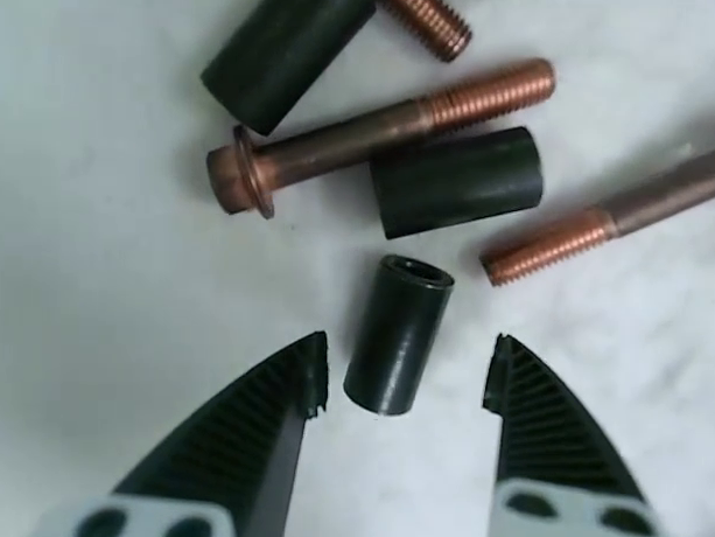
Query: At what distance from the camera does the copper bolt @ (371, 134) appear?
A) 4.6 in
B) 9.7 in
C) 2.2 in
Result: A
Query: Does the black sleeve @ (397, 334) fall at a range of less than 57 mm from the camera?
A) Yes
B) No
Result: B
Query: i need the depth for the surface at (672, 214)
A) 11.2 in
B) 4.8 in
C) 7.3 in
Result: B
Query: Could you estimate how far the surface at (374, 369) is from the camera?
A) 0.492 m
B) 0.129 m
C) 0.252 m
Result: B
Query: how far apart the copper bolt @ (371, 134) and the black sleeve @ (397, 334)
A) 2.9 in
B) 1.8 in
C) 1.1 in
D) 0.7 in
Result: B
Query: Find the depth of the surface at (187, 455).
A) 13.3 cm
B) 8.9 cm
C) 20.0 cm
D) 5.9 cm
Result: B
